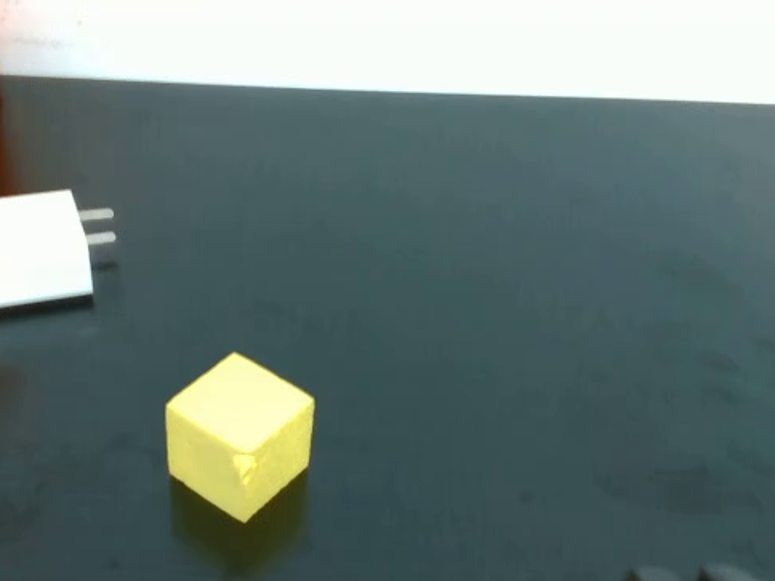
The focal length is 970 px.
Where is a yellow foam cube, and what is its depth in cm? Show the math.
Position in the image: (240, 436)
Endpoints: (198, 493), (277, 377)
Size in the image = √((277 − 198)² + (493 − 377)²) = 140 px
Real size ≈ 5.0 cm
Distance from the camera = focal length × real size ÷ size in the image = 970 × 5.0 ÷ 140 = 34.6 cm
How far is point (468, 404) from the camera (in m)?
0.394
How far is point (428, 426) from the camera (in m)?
0.382
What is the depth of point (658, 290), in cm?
46.4
